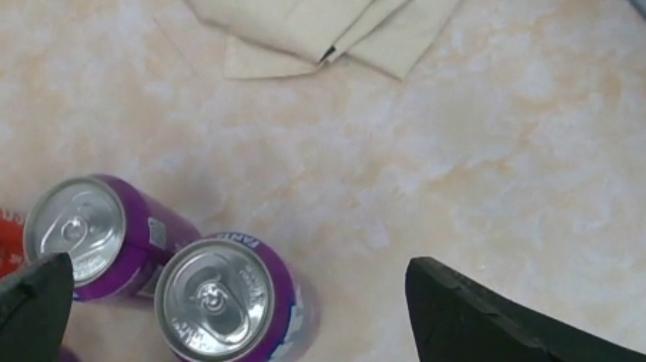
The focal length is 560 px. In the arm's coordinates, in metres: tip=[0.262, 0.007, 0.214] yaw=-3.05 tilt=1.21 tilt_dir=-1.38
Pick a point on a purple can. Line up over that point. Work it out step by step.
Purple can: pixel (227, 301)
Spot straight below the gripper: (309, 320)
Gap right in the image ≈ -0.031 m
Gap up in the image ≈ 0.006 m
Image right, in the arm's axes = (cos(yaw), sin(yaw)) = (cos(-3.05), sin(-3.05)) = (-0.996, -0.091)
Image up, in the arm's axes = (-sin(yaw), cos(yaw)) = (0.091, -0.996)
Move = gap right * image right + gap up * image up = -0.031 * (-0.996, -0.091) + 0.006 * (0.091, -0.996) = (0.031, -0.003) m
New position = tip + move = (0.262, 0.007) + (0.031, -0.003) = (0.293, 0.004) m
Length of the move = sqrt(0.031^2 + (-0.003)^2) = 0.031 m
Lined up before moving (within 0.02 m)? 0.031 >= 0.02, so no
